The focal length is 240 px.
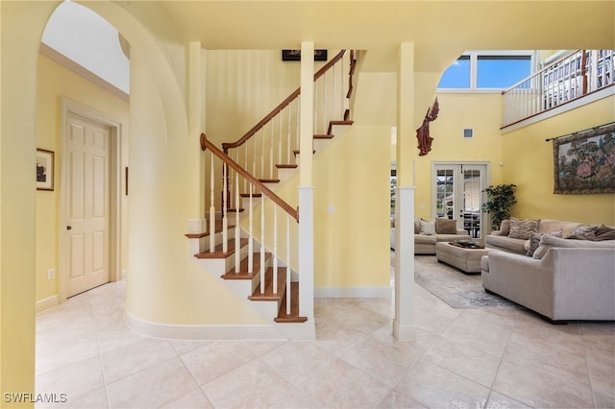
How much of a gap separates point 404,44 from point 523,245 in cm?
505

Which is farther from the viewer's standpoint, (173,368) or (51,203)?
(51,203)

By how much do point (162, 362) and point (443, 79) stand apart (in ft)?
28.6

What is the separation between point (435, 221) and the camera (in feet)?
20.3

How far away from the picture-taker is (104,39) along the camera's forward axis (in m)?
3.13

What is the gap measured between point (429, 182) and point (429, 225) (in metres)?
1.50

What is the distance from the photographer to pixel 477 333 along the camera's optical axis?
2.24 metres

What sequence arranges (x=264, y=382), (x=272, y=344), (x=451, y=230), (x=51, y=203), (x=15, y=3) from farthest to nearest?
(x=451, y=230) > (x=51, y=203) > (x=272, y=344) > (x=264, y=382) > (x=15, y=3)

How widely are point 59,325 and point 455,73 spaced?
9563mm

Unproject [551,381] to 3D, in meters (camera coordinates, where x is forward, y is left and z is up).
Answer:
(1.64, -1.65, -1.20)

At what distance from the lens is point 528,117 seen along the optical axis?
5969mm

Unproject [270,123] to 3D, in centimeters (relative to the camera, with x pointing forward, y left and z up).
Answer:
(349, 53, 117)

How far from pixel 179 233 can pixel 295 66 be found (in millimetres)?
2878

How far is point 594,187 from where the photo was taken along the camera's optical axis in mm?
4605

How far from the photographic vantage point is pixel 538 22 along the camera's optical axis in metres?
1.93

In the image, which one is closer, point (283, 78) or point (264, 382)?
point (264, 382)

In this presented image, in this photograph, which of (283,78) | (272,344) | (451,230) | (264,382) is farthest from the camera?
(451,230)

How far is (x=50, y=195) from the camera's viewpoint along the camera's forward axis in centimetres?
279

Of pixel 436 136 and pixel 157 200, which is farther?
pixel 436 136

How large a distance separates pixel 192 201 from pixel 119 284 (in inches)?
96.3

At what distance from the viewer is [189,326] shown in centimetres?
214

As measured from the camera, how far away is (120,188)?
362 cm

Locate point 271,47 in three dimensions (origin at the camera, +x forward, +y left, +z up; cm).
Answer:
(224, 33, 146)
